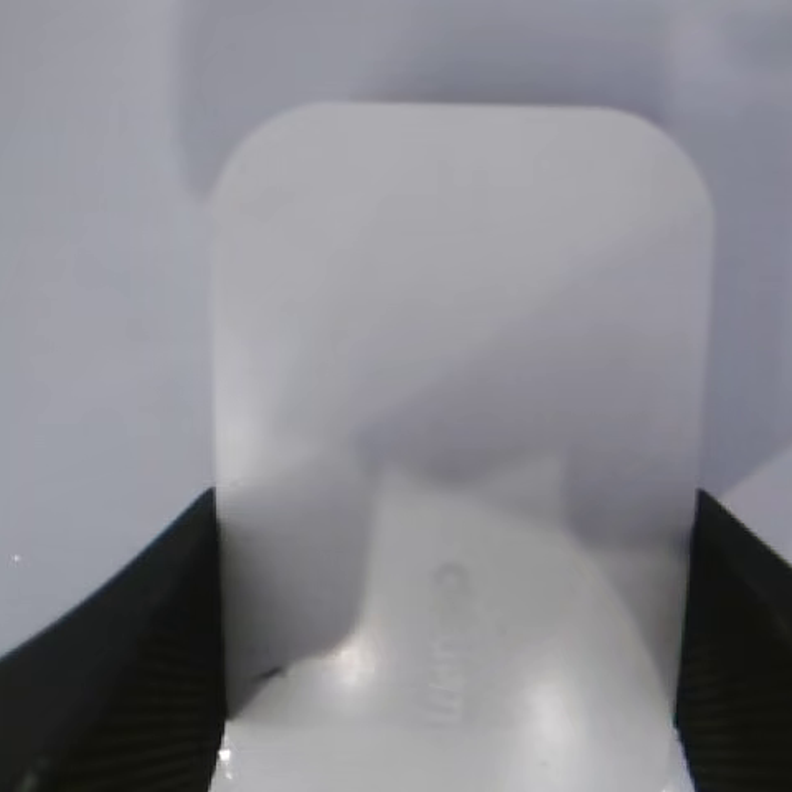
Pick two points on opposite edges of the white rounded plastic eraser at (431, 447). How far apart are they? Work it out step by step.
Actual span ≈ 6.1 cm
Edges: (216, 447), (698, 447)
Span in pixels = 698 - 216 = 482 px
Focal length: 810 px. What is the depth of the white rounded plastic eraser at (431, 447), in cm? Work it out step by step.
Distance from the camera = focal length · actual span / span in pixels = 810 · 6.1 / 482 = 10.3 cm
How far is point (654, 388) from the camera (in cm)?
10.2
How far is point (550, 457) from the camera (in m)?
0.103
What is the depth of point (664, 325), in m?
0.101
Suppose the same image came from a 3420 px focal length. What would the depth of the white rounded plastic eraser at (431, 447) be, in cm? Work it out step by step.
Distance from the camera = focal length · actual span / span in pixels = 3420 · 6.1 / 482 = 43.3 cm
